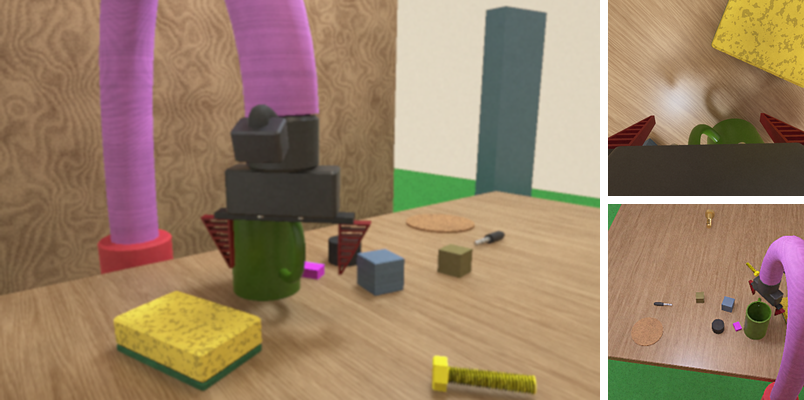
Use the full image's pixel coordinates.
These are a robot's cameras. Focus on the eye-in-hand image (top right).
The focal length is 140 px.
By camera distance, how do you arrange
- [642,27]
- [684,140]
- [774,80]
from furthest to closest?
[684,140]
[774,80]
[642,27]

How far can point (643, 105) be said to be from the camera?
162mm

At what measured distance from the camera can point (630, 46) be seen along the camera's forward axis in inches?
5.43

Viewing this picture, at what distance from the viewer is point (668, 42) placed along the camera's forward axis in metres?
0.137

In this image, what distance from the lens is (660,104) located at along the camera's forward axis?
162 millimetres

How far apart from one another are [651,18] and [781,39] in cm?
11.8

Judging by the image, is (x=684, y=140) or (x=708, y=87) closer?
(x=708, y=87)

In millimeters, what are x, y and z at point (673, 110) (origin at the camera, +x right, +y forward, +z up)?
(-40, 166, -15)

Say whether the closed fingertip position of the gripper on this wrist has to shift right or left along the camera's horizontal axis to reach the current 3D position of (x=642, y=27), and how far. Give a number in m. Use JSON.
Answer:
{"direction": "left", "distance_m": 0.063}

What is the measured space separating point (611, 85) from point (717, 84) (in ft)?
0.390

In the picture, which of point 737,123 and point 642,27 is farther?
point 737,123

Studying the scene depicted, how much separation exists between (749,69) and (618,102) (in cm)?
15.6

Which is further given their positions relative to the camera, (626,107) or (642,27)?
(626,107)

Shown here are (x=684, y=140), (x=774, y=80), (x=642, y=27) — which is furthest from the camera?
(x=684, y=140)

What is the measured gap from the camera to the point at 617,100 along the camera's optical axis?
160 mm

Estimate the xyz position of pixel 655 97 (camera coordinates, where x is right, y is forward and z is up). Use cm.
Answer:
(-6.0, 15.9, 0.0)

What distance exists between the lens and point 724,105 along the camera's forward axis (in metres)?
0.164

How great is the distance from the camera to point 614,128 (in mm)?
174

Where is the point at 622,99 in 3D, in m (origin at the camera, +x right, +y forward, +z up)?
(-0.097, 0.159, -0.001)

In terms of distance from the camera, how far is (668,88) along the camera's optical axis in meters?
0.155

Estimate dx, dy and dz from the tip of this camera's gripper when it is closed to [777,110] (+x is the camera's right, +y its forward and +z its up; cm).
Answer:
(8.8, 4.7, 0.3)

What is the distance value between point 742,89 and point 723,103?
2.8cm

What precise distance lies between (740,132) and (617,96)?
145mm

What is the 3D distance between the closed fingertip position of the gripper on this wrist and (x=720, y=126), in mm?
49

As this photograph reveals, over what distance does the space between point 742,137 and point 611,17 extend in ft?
0.561

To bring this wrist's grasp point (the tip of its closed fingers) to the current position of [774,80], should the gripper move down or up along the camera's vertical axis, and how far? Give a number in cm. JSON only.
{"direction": "up", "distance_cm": 3.8}

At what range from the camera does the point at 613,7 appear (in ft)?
0.411
